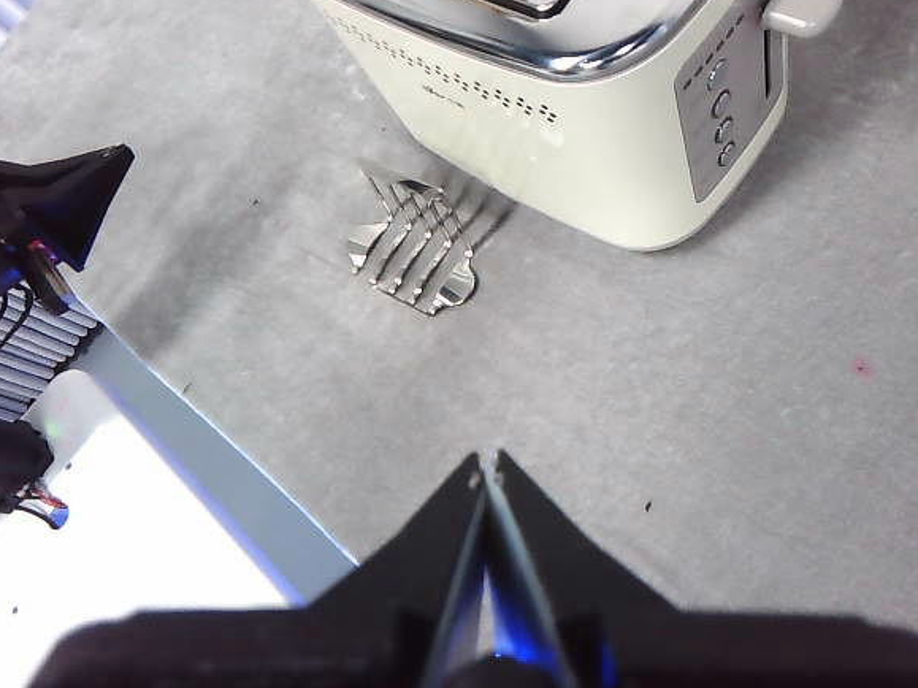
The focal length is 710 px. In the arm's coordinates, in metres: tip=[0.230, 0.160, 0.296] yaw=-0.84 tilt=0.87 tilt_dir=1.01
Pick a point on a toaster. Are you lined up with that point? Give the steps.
Toaster: pixel (611, 92)
Spot straight below the gripper: (653, 624)
Offset right in the image ~ 0.016 m (as if seen from straight overhead; perspective puts the point's pixel left of the landing spot)
Offset up in the image ~ 0.192 m
Image right, in the arm's axes = (cos(yaw), sin(yaw)) = (cos(-0.84), sin(-0.84)) = (0.667, -0.745)
Image up, in the arm's axes = (-sin(yaw), cos(yaw)) = (0.745, 0.667)
Move = offset right * image right + offset up * image up = 0.016 * (0.667, -0.745) + 0.192 * (0.745, 0.667) = (0.154, 0.116) m
New position = tip + move = (0.230, 0.160) + (0.154, 0.116) = (0.384, 0.276) m
Length of the move = sqrt(0.154**2 + 0.116**2) = 0.193 m
Lined up (within 0.02 m)? 0.193 >= 0.02, so no
